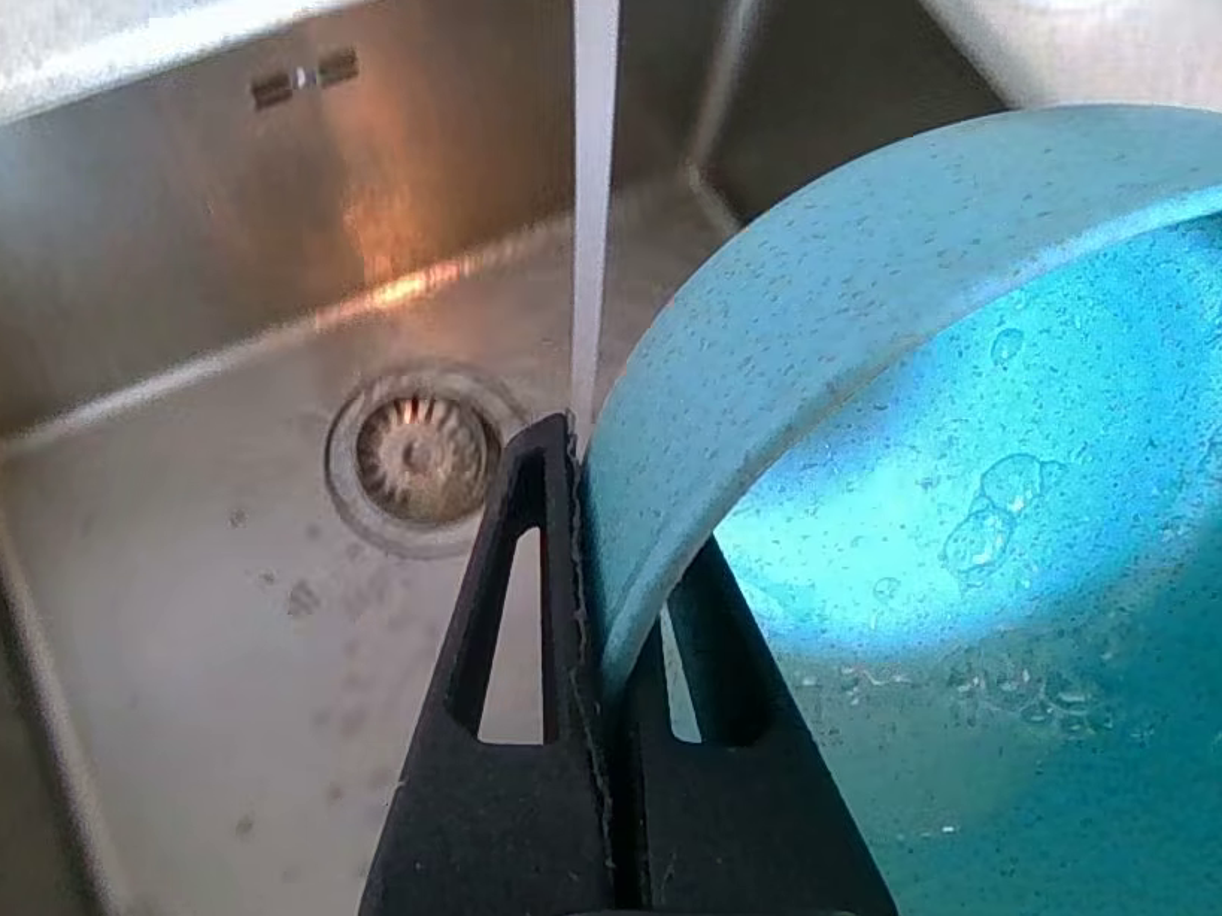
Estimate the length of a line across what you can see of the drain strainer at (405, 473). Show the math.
Physical span ~ 12.1 cm
Edges: (375, 543), (453, 365)
Apparent span = sqrt((453 - 375)**2 + (543 - 365)**2) = 194 px
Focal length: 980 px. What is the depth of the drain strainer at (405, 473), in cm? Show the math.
Distance from the camera = focal length * physical span / apparent span = 980 * 12.1 / 194 = 61.1 cm
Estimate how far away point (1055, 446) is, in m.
0.148
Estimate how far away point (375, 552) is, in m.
0.553
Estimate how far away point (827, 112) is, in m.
0.506
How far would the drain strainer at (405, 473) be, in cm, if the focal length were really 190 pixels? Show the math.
Distance from the camera = focal length * physical span / apparent span = 190 * 12.1 / 194 = 11.9 cm
